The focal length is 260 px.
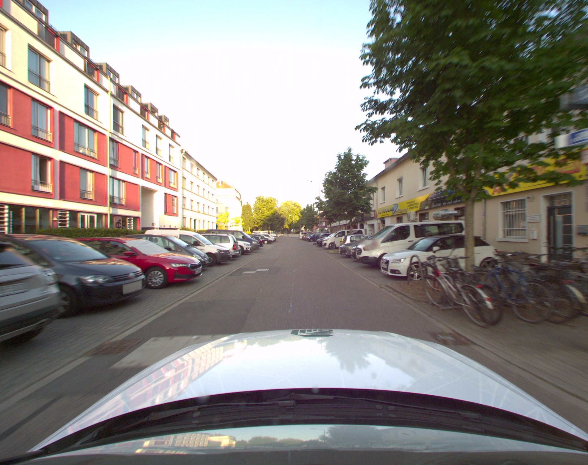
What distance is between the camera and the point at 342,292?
272 inches

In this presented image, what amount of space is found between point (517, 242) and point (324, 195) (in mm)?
25907

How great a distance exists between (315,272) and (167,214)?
30262 mm

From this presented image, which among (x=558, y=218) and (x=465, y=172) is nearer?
(x=465, y=172)

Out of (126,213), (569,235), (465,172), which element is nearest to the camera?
(465,172)

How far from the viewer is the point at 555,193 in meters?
8.85

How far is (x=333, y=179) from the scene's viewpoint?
20085 millimetres

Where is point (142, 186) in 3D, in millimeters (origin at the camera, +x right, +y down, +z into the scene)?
(-16617, -4967, 29370)

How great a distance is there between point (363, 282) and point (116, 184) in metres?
26.6

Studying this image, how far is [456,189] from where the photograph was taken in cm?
691

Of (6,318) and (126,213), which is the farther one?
(126,213)

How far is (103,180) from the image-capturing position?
2369 cm

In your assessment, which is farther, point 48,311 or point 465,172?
point 465,172

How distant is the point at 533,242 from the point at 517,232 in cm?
98

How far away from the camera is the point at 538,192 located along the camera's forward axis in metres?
9.46

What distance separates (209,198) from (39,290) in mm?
53529

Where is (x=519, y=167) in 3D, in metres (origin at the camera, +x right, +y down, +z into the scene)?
(5.74, -1.63, 6.18)

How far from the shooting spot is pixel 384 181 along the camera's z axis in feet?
88.2

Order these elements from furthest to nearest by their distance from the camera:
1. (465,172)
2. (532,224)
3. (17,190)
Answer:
(17,190), (532,224), (465,172)

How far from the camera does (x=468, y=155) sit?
573cm

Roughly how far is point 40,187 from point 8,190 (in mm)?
2165

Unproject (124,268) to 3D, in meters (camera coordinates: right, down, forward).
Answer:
(-3.82, 0.81, 6.07)

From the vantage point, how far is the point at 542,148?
18.7 feet
